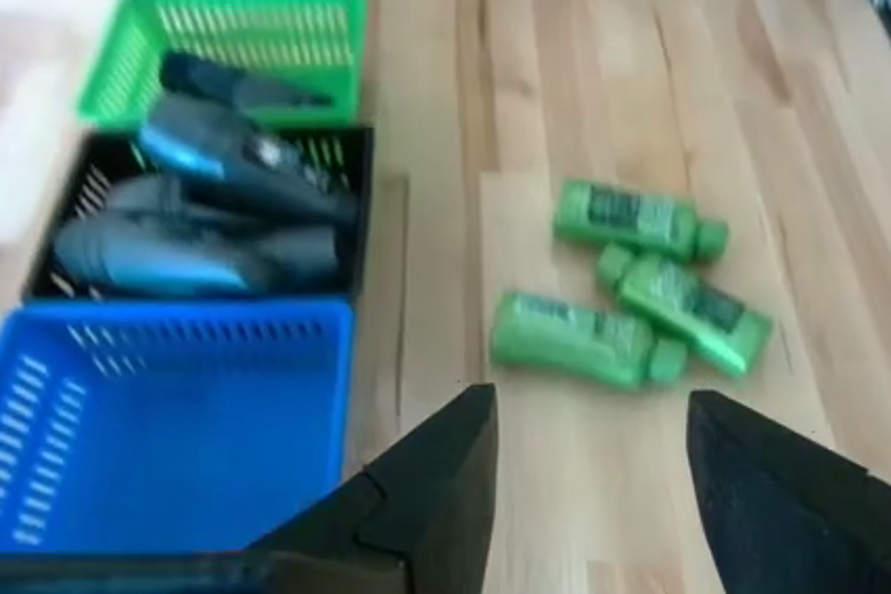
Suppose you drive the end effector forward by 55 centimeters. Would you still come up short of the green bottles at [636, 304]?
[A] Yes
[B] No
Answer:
[B]
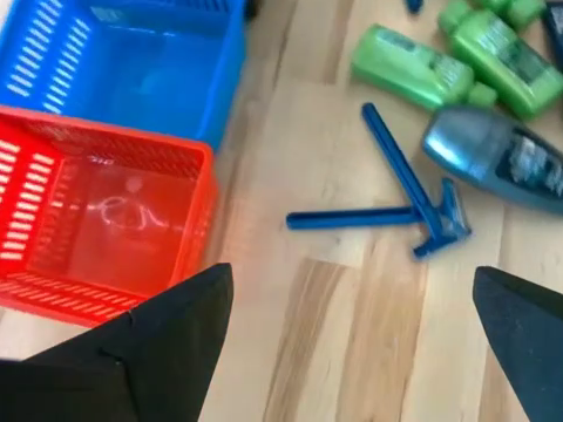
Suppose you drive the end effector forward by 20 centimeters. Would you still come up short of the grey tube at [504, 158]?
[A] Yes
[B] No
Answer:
[B]
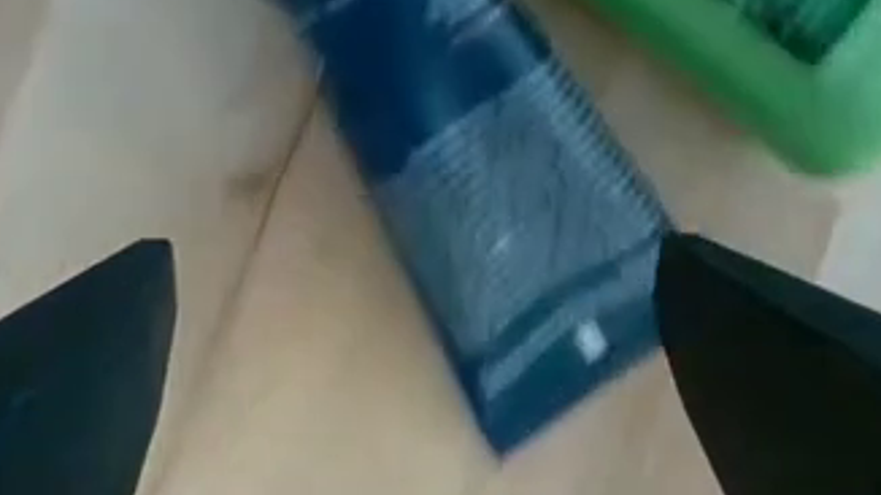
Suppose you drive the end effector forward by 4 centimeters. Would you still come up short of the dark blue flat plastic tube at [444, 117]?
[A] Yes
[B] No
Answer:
[B]
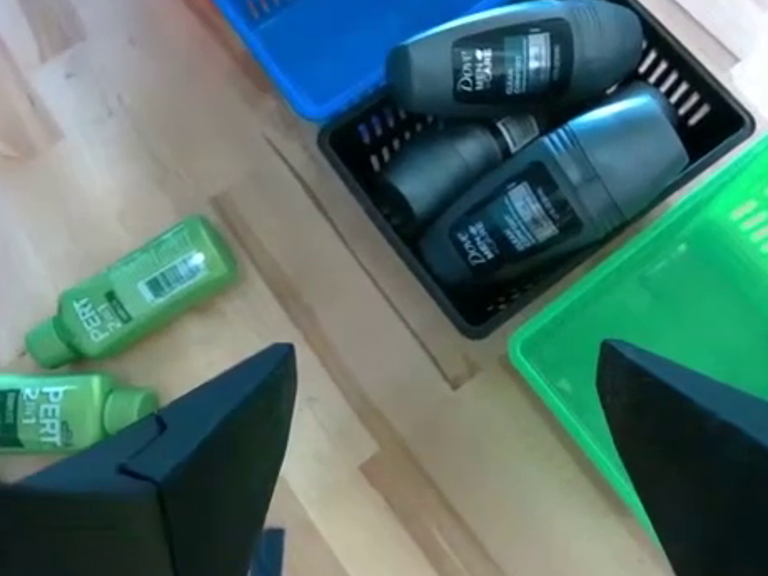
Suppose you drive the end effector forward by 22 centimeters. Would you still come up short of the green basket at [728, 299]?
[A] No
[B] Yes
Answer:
[A]
